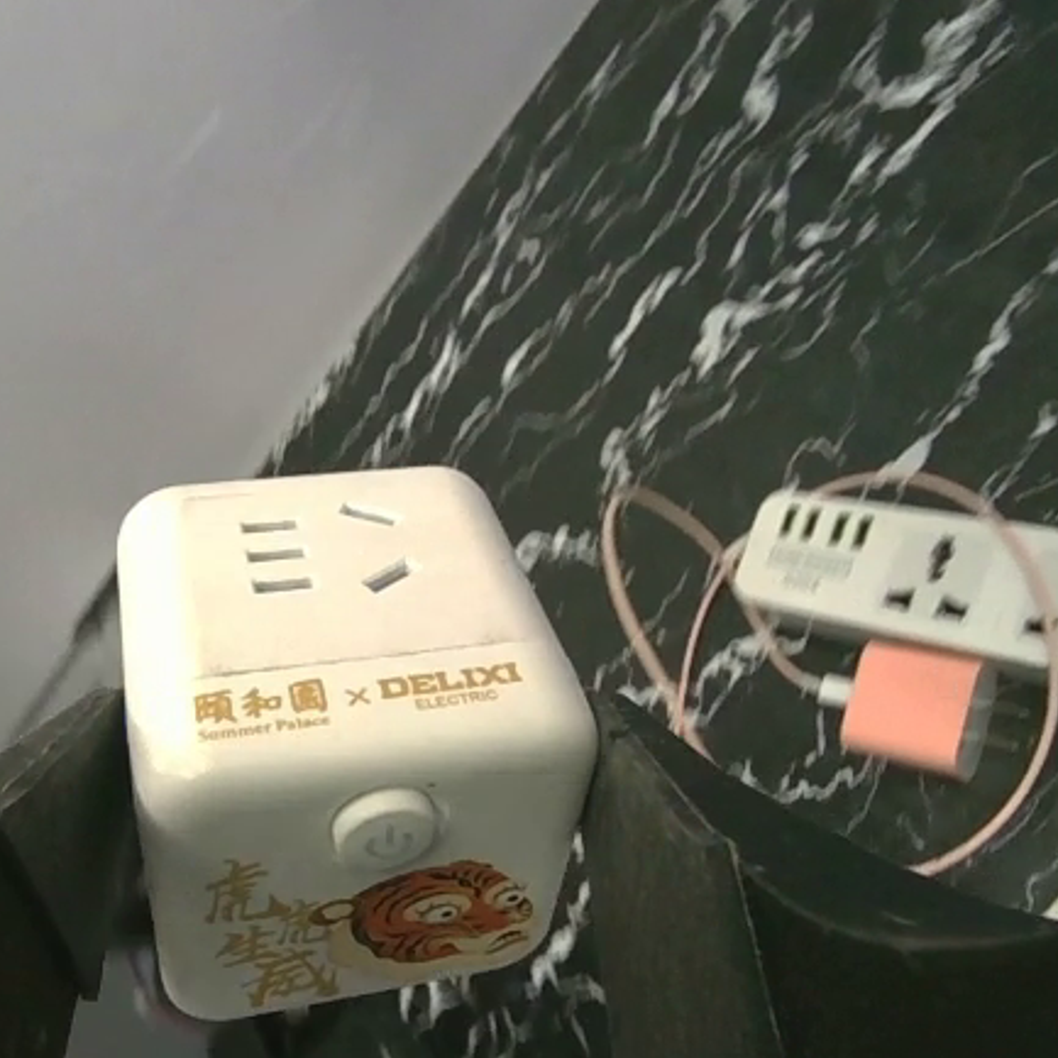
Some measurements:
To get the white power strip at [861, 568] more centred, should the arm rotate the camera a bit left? no
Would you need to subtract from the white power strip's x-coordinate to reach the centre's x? yes
